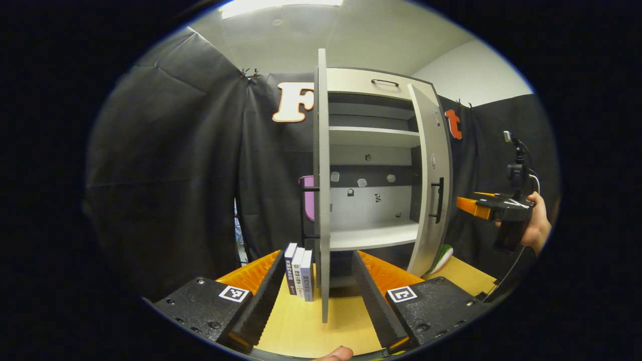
Depth of point <202, 130> from the viewer? A rough figure will do. -> Somewhere near 0.45 m.
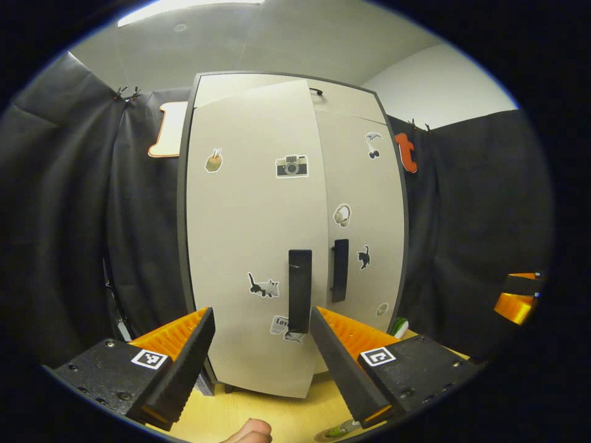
Depth of point <357, 243> from the viewer? A rough figure will do. -> Somewhere near 0.36 m.
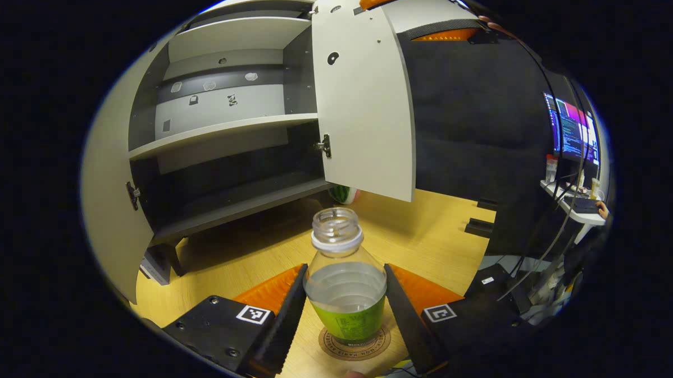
Depth of point <413, 219> from the viewer? A rough figure will do. -> Somewhere near 0.49 m.
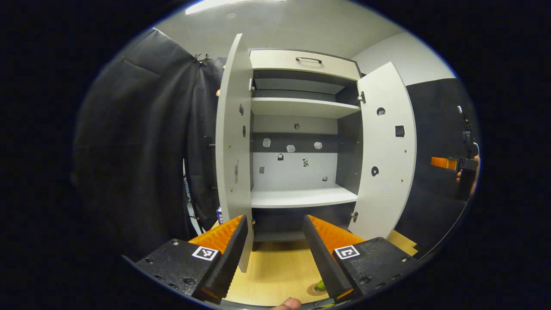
Depth of point <341, 79> from the viewer? A rough figure will do. -> Somewhere near 0.46 m.
